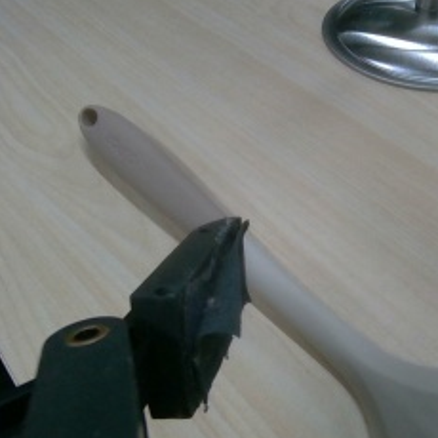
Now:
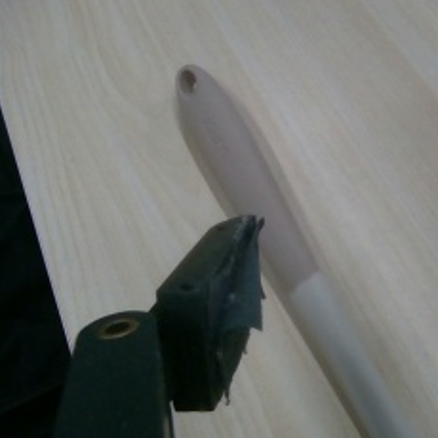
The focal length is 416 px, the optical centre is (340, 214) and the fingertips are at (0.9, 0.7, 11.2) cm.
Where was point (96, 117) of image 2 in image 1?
[5, 168]
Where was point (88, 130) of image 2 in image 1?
out of view
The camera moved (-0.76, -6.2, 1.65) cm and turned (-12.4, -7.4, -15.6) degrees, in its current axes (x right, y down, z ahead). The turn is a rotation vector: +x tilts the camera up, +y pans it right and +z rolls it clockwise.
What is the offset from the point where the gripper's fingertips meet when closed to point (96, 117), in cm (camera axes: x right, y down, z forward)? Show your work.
Match in image 1: (5, 168)
Lens distortion: small
Without the rotation = (5, 168) rotated by (12.4, 7.4, 15.6) degrees = (101, 1)
Disparity in y = 1 - 117 = -116 px
Pixels from centre = 1 - 214 = -213 px
Depth = (focal length * move down - pixels from centre * move ahead) / disparity = (416 * (-6.2) - (-213) * 1.65) / (-116) = (-2579.2 - (-351.45)) / (-116) = -2227.75 / (-116) = 19.2 cm
Right of the camera: about -11.4 cm
Down from the camera: about -4.6 cm
Offset = (right, down, depth) - fingertips = (-11.4, -4.6, 19.2) - (0.9, 0.7, 11.2) = (-12.3, -5.3, 8.0) cm
Would the fingertips close on that exact spot? no
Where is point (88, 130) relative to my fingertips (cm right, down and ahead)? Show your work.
Match in image 1: out of view, so can't triangulate
Estimated depth: about 18.9 cm
Right of the camera: about -11.6 cm
Down from the camera: about -3.9 cm
Offset = (right, down, depth) - fingertips = (-11.6, -3.9, 18.9) - (0.9, 0.7, 11.2) = (-12.5, -4.6, 7.7) cm
Would the fingertips close on that exact spot? no
